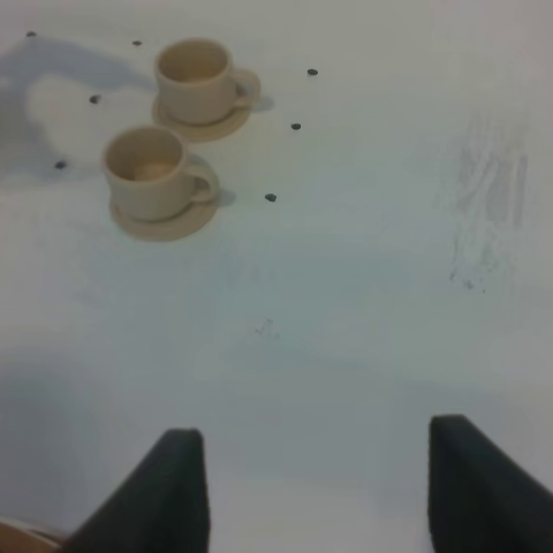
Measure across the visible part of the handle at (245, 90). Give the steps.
True size ≈ 2.8 cm
Endpoints: (245, 70), (245, 106)
Size in the image = 106 - 70 = 36 px
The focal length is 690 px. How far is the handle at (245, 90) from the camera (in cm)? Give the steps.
Depth = focal length * true size / size in the image = 690 * 2.8 / 36 = 53.7 cm
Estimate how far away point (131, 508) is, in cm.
9.5
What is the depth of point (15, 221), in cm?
48.0
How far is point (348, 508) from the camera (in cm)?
35.1
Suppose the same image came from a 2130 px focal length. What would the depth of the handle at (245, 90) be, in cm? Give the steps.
Depth = focal length * true size / size in the image = 2130 * 2.8 / 36 = 165.7 cm
